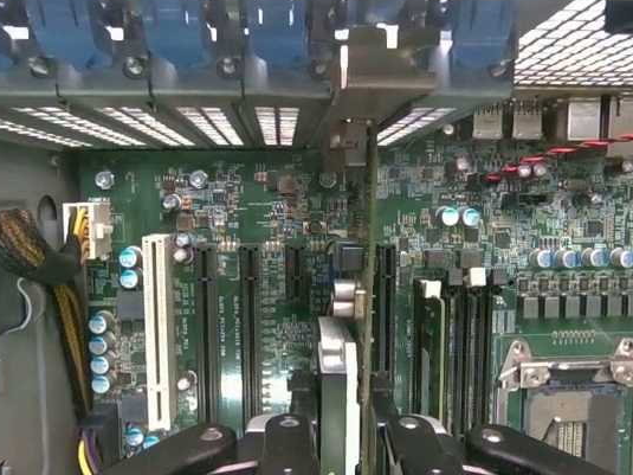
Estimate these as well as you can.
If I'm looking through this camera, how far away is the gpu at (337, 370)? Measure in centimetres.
around 13.7 centimetres
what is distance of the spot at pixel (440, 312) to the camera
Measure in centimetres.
around 19.2 centimetres
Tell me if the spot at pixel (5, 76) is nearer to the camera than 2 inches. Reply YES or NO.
NO
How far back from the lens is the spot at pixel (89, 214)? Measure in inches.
around 7.2 inches
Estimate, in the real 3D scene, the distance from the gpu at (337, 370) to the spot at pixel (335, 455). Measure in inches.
around 0.9 inches
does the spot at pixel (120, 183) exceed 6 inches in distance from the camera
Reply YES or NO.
YES
